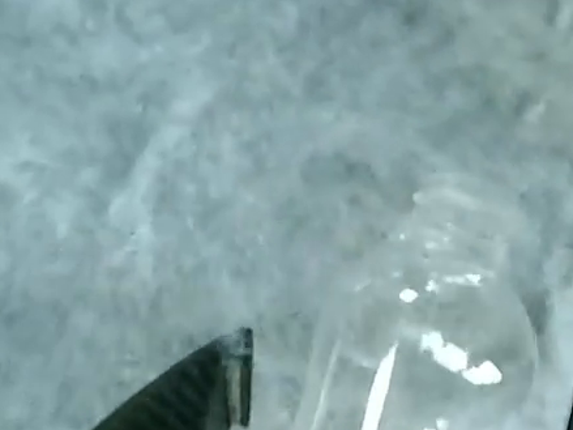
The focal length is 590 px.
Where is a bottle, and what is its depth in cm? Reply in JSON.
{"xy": [419, 379], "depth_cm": 13.3}
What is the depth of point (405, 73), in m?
0.112
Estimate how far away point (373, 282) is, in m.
0.129
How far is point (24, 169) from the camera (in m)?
0.123
